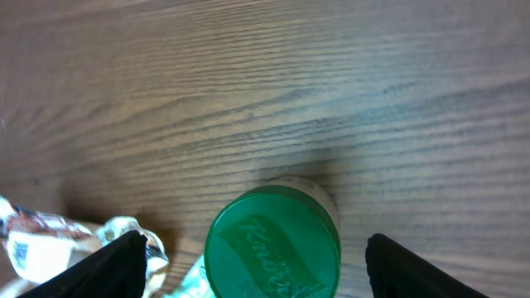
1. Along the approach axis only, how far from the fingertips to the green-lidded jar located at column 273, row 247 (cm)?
~2.1 cm
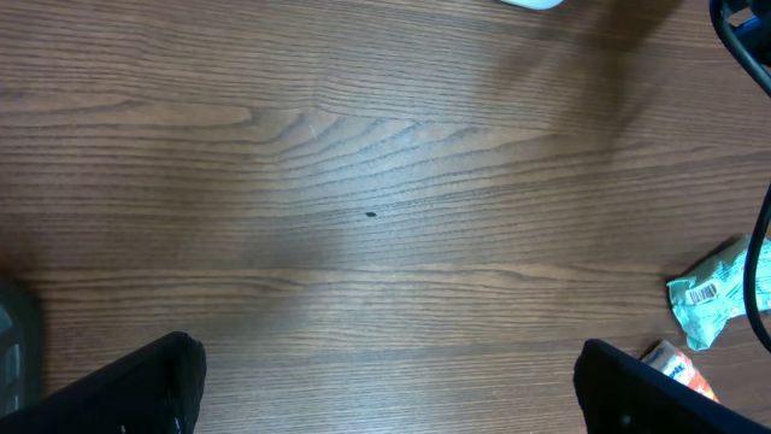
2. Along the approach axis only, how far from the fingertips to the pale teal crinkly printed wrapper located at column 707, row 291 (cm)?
~23.7 cm
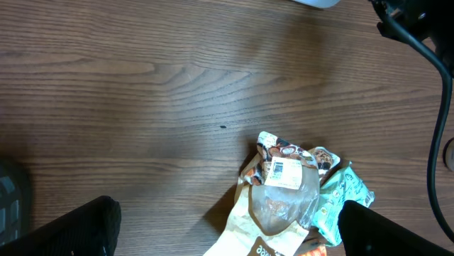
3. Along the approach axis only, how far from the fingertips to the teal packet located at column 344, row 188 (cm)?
~20.3 cm
